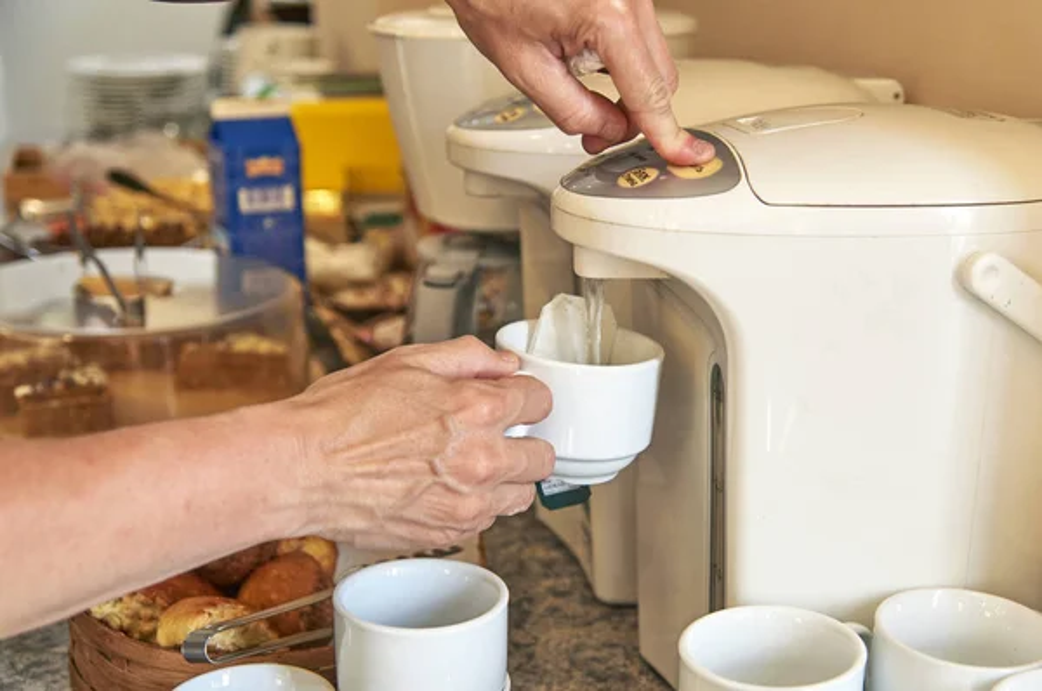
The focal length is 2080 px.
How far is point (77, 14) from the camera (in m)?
4.048
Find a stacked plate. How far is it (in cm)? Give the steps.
Location: (138, 92)
Endpoints: (72, 96), (205, 89)
Size in the image = sqrt((205 - 72)**2 + (96 - 89)**2) = 133 px
Actual size ~ 19.6 cm
Distance = focal length * actual size / size in the image = 2080 * 19.6 / 133 = 306.5 cm
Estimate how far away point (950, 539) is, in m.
0.970
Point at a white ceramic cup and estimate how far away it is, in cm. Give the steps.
Location: (593, 405)
Endpoints: (534, 320), (631, 462)
Size in the image = sqrt((631 - 534)**2 + (462 - 320)**2) = 172 px
Actual size ~ 8.1 cm
Distance = focal length * actual size / size in the image = 2080 * 8.1 / 172 = 98.0 cm
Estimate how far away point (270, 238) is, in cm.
170.8
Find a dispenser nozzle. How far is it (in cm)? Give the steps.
Location: (610, 266)
Endpoints: (573, 259), (667, 275)
Size in the image = sqrt((667 - 573)**2 + (275 - 259)**2) = 95 px
Actual size ~ 4.4 cm
Distance = focal length * actual size / size in the image = 2080 * 4.4 / 95 = 96.3 cm
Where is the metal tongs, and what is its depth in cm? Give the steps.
Location: (320, 634)
Endpoints: (184, 658), (455, 551)
Size in the image = sqrt((455 - 184)**2 + (658 - 551)**2) = 291 px
Actual size ~ 14.2 cm
Distance = focal length * actual size / size in the image = 2080 * 14.2 / 291 = 101.5 cm
